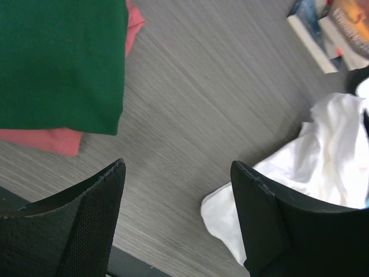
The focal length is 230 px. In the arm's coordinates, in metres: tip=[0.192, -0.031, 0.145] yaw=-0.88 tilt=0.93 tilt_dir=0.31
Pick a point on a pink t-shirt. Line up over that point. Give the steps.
Pink t-shirt: at (52, 138)
Spot straight below the gripper: (129, 151)
Gap right in the picture ≈ -0.080 m
Gap up in the picture ≈ 0.017 m
Picture right, in the arm's axes = (cos(yaw), sin(yaw)) = (cos(-0.88), sin(-0.88)) = (0.637, -0.771)
Picture up, in the arm's axes = (-sin(yaw), cos(yaw)) = (0.771, 0.637)
Move = gap right * picture right + gap up * picture up = -0.080 * (0.637, -0.771) + 0.017 * (0.771, 0.637) = (-0.038, 0.073) m
Target = tip + move = (0.192, -0.031) + (-0.038, 0.073) = (0.154, 0.042) m
Length of the move = sqrt((-0.038)^2 + 0.073^2) = 0.082 m
Lined up to begin with (within 0.02 m)? 0.082 >= 0.02, so no
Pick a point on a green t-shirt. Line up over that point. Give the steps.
Green t-shirt: at (58, 58)
Spot straight below the gripper: (129, 151)
Gap right in the picture ≈ -0.072 m
Gap up in the picture ≈ 0.078 m
Picture right, in the arm's axes = (cos(yaw), sin(yaw)) = (cos(-0.88), sin(-0.88)) = (0.637, -0.771)
Picture up, in the arm's axes = (-sin(yaw), cos(yaw)) = (0.771, 0.637)
Move = gap right * picture right + gap up * picture up = -0.072 * (0.637, -0.771) + 0.078 * (0.771, 0.637) = (0.014, 0.105) m
Target = tip + move = (0.192, -0.031) + (0.014, 0.105) = (0.206, 0.074) m
Length of the move = sqrt(0.014^2 + 0.105^2) = 0.106 m
Lined up to begin with (within 0.02 m)? 0.106 >= 0.02, so no
